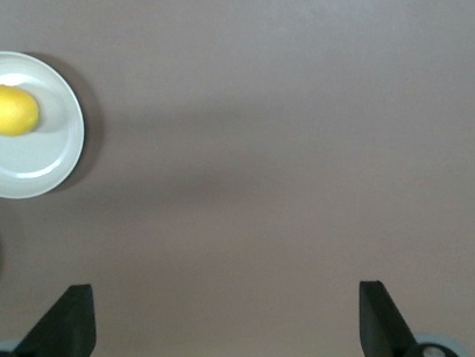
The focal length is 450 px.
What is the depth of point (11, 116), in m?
0.546
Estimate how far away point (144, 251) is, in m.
0.642
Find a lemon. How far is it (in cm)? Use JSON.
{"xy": [5, 110], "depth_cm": 54.4}
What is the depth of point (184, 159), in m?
0.618
